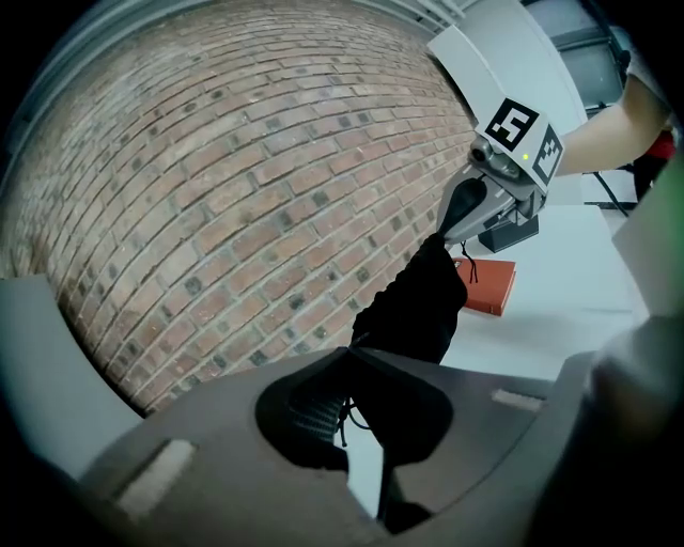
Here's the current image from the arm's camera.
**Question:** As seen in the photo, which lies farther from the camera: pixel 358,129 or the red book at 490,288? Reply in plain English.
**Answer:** Comparing the red book at 490,288 and pixel 358,129, the more distant object is pixel 358,129.

